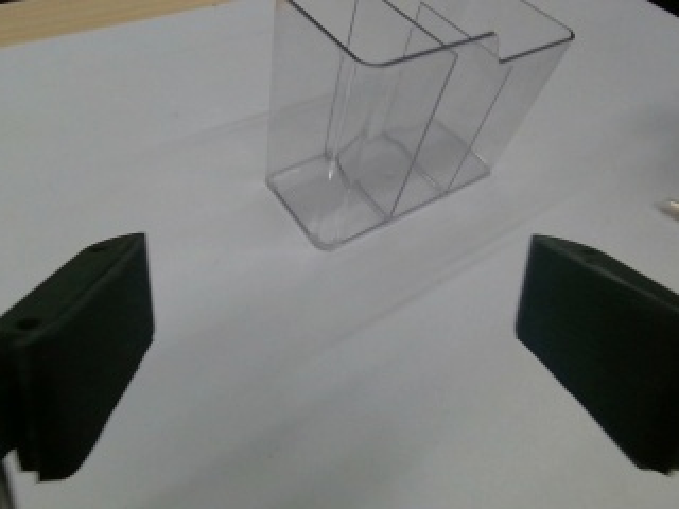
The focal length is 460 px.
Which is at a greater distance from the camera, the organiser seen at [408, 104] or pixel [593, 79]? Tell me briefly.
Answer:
Pixel [593, 79], by depth.
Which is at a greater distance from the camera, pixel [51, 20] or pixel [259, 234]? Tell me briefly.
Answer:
Pixel [51, 20], by depth.
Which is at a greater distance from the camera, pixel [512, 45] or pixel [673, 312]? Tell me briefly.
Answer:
Pixel [512, 45], by depth.
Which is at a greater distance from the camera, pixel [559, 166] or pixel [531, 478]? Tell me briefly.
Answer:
Pixel [559, 166], by depth.
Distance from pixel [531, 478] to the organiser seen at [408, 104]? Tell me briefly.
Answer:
Just about 5.9 inches.
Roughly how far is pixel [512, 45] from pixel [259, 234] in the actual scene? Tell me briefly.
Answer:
I get 6.2 inches.
